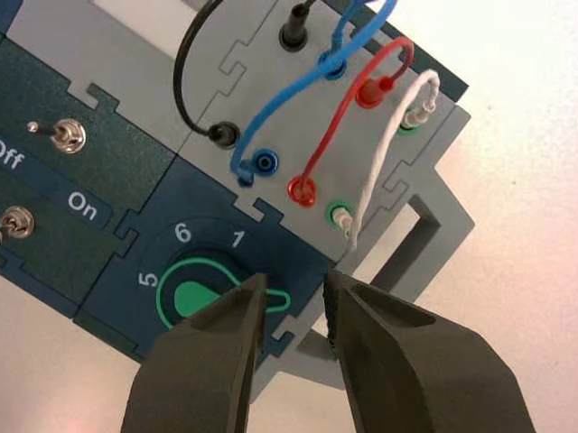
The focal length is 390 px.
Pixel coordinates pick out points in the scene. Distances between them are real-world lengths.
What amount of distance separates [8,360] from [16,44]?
0.794 ft

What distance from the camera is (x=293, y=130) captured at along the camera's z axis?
0.188 m

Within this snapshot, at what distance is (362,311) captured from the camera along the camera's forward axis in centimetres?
9.9

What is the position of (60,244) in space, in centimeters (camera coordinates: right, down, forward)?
(-11.9, 1.4, 19.3)

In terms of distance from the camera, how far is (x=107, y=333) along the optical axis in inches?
7.96

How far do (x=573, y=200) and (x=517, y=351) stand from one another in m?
0.122

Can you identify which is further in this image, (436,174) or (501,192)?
(501,192)

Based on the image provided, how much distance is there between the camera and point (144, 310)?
200mm

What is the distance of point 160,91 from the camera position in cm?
18.3

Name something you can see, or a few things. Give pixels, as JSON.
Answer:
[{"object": "green rotary knob", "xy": [197, 298]}, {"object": "thin red looped wire", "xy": [335, 121]}, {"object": "blue looped wire", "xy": [295, 86]}, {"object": "white looped wire", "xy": [382, 147]}]

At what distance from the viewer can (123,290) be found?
0.198 metres

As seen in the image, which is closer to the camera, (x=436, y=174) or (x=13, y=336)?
(x=436, y=174)

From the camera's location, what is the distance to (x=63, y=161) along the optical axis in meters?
0.186

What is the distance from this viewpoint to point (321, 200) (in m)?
0.194

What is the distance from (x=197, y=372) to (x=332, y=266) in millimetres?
137

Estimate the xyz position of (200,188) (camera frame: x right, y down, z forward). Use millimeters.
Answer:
(-44, -14, 191)

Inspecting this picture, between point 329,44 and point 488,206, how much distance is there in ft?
0.587
